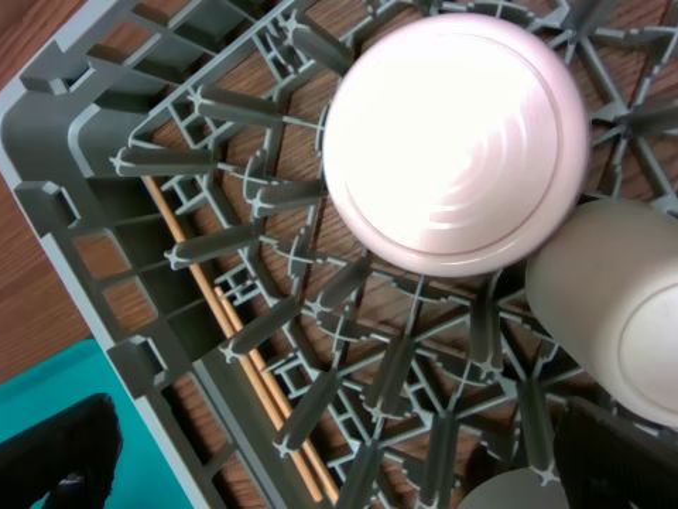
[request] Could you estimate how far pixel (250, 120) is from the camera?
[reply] 24.1 cm.
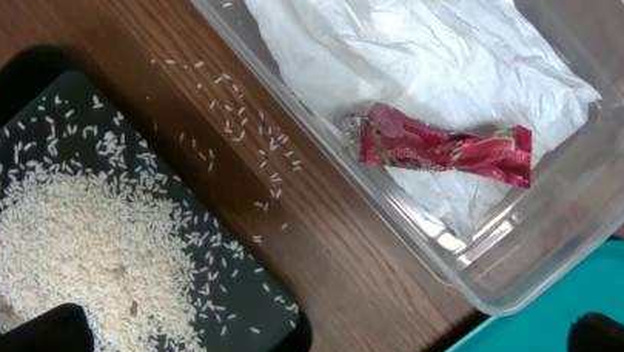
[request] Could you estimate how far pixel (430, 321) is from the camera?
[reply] 37.1 cm.
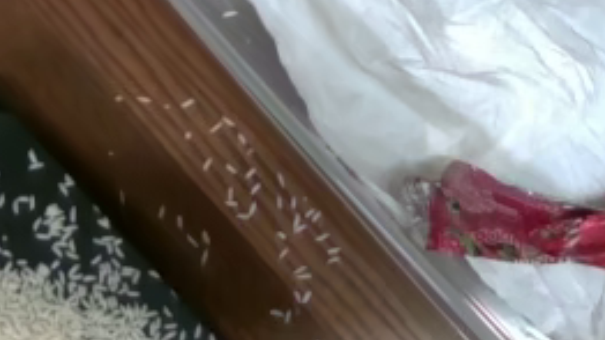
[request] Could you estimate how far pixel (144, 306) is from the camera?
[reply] 36.7 cm.
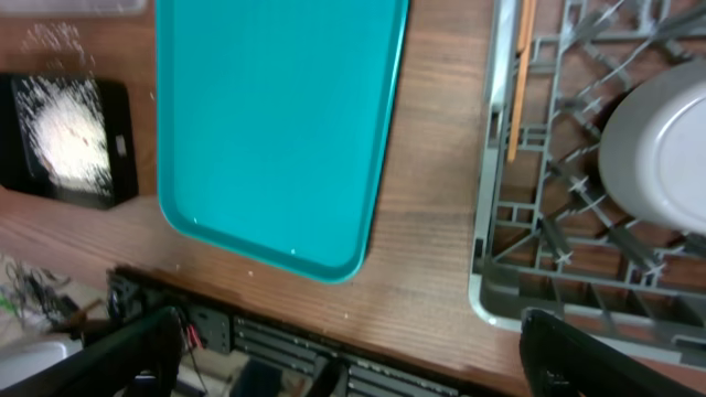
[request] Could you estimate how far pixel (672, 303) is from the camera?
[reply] 29.7 cm.
